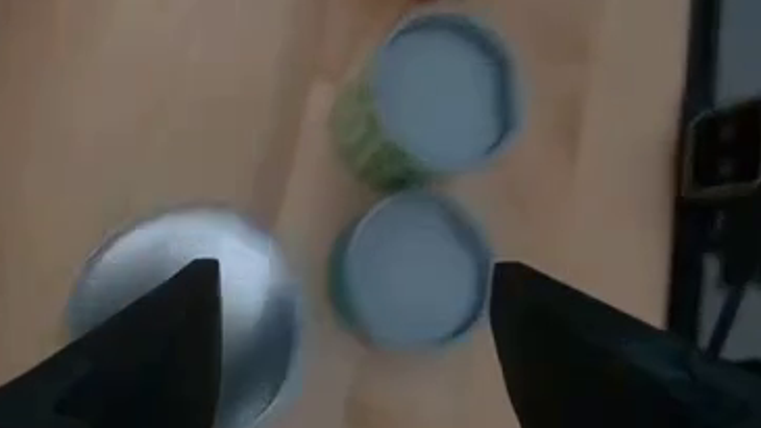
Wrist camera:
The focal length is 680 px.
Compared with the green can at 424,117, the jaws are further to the left in the image.
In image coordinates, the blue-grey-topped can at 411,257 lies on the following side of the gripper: right.
